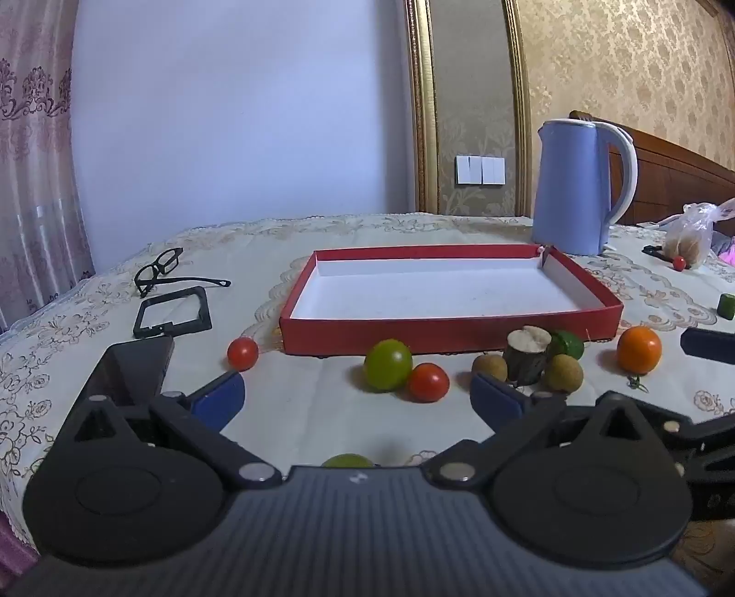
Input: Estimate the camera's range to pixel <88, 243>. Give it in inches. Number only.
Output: 39.5
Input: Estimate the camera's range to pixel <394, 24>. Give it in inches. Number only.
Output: 34.1
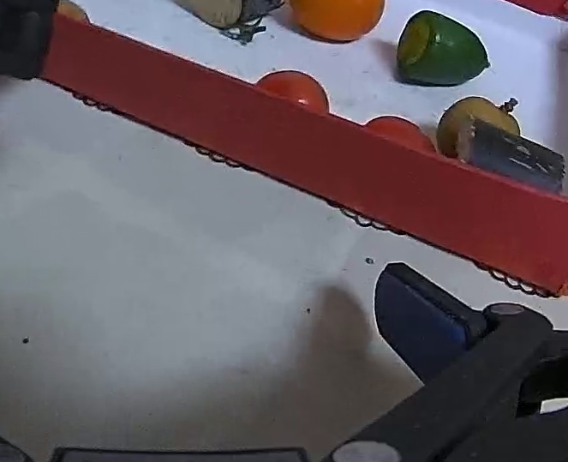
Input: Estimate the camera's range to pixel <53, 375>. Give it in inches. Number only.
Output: 5.6
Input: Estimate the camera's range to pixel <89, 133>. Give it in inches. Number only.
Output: 8.1
